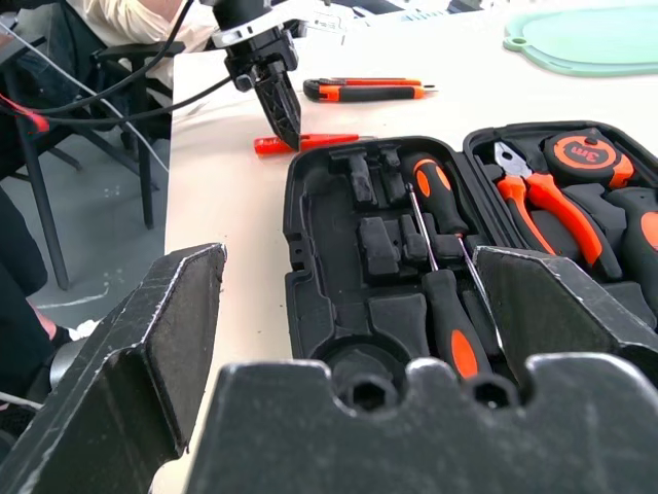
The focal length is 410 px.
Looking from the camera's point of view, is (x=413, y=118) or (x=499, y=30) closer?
(x=413, y=118)

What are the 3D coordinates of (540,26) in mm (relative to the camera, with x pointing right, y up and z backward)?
(312, 315, -585)

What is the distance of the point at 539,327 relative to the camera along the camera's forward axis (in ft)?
0.25

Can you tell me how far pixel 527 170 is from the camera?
32.1cm

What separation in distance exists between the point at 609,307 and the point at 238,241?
0.28 metres

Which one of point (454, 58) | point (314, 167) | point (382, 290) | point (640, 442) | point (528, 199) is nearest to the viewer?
point (640, 442)

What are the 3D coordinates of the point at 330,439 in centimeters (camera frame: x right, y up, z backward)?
(0.1, -2.0, -4.3)

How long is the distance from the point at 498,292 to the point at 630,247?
0.760 feet

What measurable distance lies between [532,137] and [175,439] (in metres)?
0.38

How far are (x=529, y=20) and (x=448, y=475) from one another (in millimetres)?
733

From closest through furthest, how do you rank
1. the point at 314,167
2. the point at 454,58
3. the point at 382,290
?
the point at 382,290, the point at 314,167, the point at 454,58

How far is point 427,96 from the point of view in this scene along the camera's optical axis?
47.3cm

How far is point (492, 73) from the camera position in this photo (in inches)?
19.78

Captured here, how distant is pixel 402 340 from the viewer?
0.23 metres

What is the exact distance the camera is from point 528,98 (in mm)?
456

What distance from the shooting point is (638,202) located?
284mm

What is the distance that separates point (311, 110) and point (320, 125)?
35 mm

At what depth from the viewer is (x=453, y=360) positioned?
0.21m

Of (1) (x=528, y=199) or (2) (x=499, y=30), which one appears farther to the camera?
(2) (x=499, y=30)

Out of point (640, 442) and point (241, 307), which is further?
point (241, 307)

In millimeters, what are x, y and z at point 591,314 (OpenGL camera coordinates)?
(41, -11, -62)

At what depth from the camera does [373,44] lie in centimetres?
58.9
